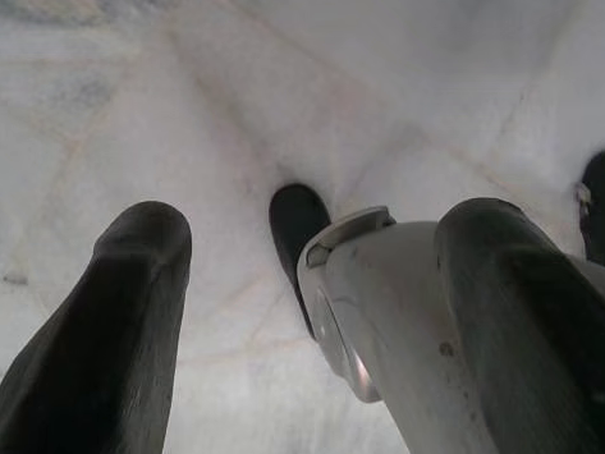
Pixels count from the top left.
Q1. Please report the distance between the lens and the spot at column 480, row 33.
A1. 57.7 centimetres

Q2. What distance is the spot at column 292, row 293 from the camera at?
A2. 61.2 centimetres

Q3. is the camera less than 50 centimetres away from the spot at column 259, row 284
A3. no

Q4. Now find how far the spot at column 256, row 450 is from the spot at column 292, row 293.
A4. 19.9 centimetres

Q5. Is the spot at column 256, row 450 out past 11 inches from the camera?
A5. yes

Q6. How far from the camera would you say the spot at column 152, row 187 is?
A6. 59.3 centimetres

